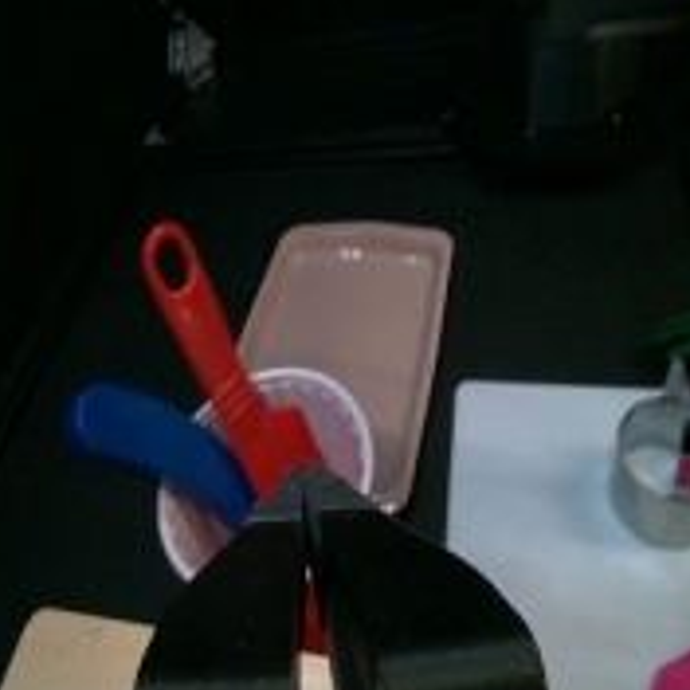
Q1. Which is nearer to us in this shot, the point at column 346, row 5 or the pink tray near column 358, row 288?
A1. pink tray near column 358, row 288

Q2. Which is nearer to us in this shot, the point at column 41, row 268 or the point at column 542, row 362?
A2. point at column 542, row 362

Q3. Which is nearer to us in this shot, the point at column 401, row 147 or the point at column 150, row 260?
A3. point at column 150, row 260

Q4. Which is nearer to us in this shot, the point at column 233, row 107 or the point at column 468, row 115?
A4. point at column 468, row 115

